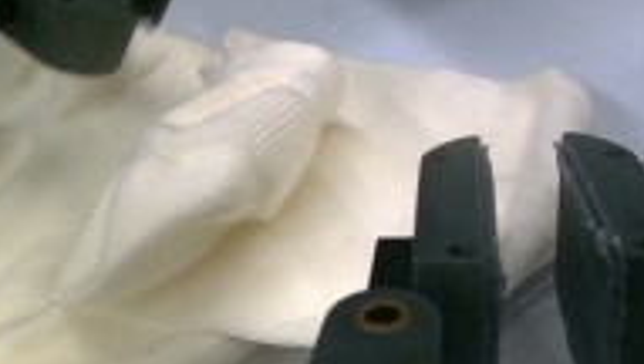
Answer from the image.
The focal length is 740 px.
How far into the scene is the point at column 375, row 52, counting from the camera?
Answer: 0.189 m
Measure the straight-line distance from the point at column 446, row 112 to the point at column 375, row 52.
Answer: 0.036 m
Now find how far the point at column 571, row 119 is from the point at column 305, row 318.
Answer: 0.067 m
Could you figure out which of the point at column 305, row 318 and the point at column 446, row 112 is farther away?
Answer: The point at column 446, row 112
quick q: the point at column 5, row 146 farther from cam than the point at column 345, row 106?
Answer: Yes
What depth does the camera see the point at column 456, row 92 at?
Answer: 0.163 m
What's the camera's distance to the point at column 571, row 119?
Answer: 0.146 m
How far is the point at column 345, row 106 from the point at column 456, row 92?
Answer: 0.025 m
